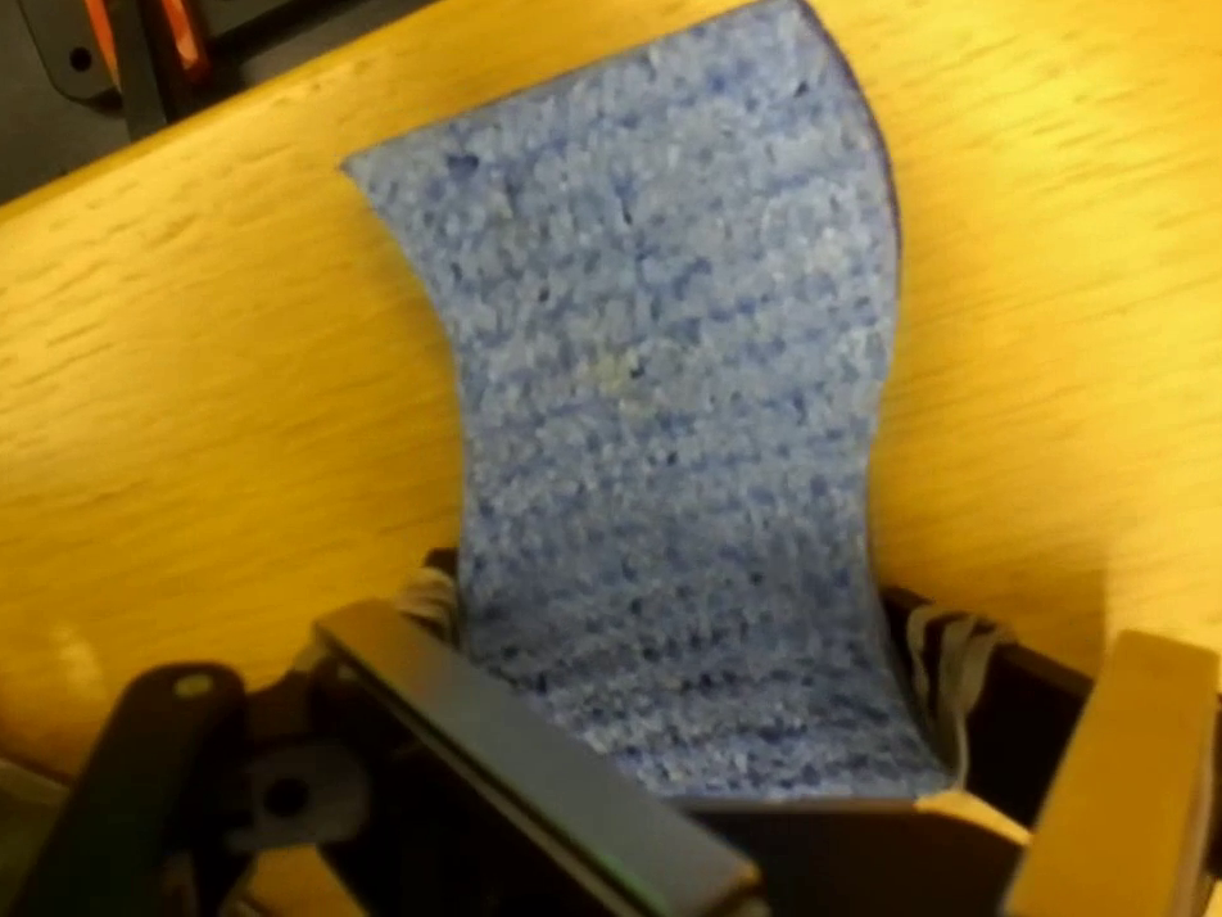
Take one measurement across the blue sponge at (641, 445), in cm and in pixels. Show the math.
Real size ~ 6.1 cm
Opposite edges: (464, 489), (884, 386)
Size in pixels = sqrt((884 - 464)**2 + (489 - 386)**2) = 432 px
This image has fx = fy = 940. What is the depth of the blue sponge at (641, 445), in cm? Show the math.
Depth = focal length * real size / size in pixels = 940 * 6.1 / 432 = 13.3 cm
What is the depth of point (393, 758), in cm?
11.5
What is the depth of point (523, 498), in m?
0.14
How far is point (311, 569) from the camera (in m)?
0.17
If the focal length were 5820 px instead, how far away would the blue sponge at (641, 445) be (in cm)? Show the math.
Depth = focal length * real size / size in pixels = 5820 * 6.1 / 432 = 82.2 cm
